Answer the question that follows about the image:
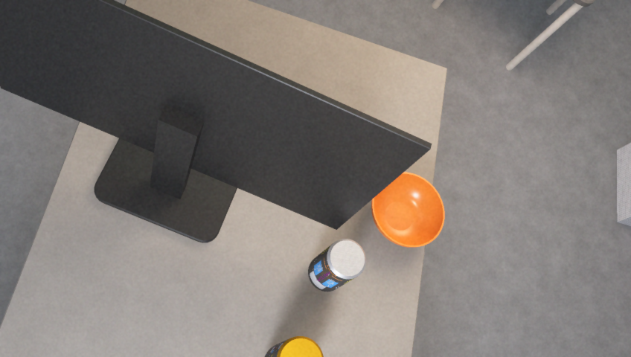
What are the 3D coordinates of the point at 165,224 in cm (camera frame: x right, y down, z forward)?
(-25.1, 7.8, 105.2)

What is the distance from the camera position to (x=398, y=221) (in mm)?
1183

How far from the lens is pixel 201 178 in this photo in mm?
1097

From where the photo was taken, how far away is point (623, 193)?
2374 millimetres

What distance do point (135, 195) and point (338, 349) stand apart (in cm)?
43.2

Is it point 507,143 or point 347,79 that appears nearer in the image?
point 347,79

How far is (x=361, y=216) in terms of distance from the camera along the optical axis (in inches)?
46.04

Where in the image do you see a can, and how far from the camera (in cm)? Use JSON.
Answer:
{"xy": [337, 265], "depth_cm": 99.3}

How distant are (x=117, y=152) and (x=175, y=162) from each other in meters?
0.189

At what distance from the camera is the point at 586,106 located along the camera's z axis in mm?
2521

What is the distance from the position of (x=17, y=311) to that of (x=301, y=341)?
43.4cm

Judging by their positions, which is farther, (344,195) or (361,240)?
(361,240)

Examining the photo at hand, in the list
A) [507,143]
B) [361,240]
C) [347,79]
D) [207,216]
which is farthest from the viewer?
[507,143]

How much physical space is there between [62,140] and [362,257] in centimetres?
123.3

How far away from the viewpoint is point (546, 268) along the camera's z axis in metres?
2.208

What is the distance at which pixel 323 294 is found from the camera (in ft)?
3.601

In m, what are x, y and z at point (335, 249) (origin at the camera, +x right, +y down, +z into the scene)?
(0.031, 0.113, 1.001)

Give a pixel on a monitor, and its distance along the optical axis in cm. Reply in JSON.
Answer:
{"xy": [193, 94], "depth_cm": 79.0}

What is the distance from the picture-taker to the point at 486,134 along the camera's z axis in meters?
2.333
